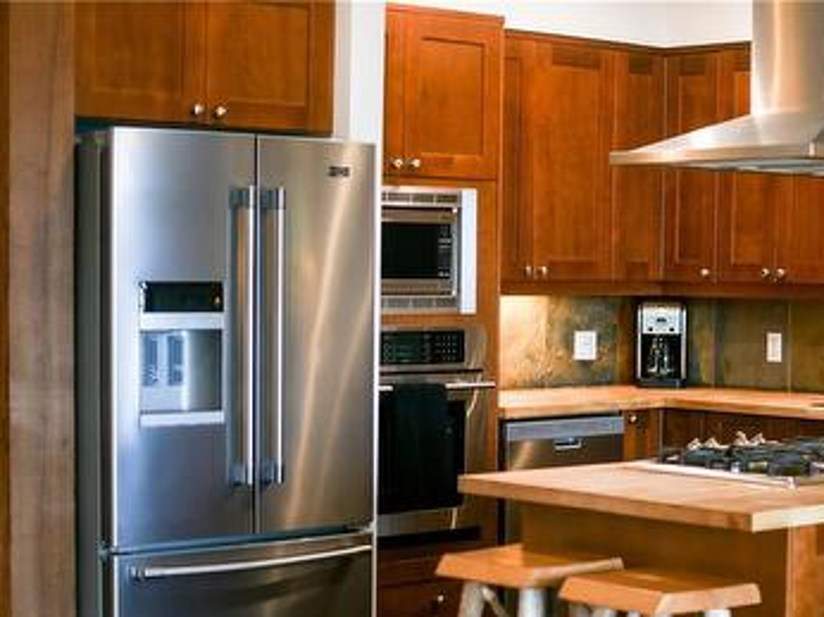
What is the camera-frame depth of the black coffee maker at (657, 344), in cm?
818.8
